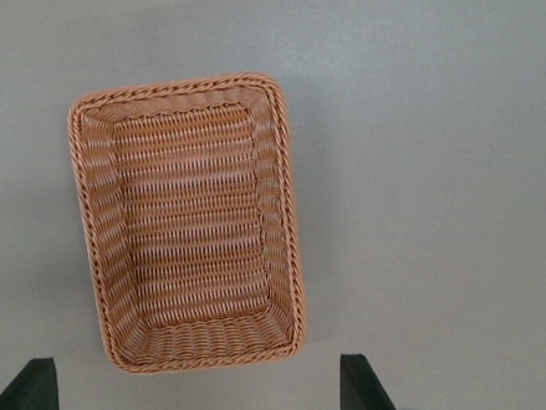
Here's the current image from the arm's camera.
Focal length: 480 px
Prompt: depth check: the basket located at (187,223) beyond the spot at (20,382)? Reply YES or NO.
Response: YES

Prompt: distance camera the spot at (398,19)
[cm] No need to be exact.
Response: 58

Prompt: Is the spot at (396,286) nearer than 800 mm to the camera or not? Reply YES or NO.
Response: YES

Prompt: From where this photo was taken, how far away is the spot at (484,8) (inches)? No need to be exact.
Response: 23

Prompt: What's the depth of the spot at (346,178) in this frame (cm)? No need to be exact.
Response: 61

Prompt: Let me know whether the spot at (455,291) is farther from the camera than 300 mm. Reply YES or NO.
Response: YES

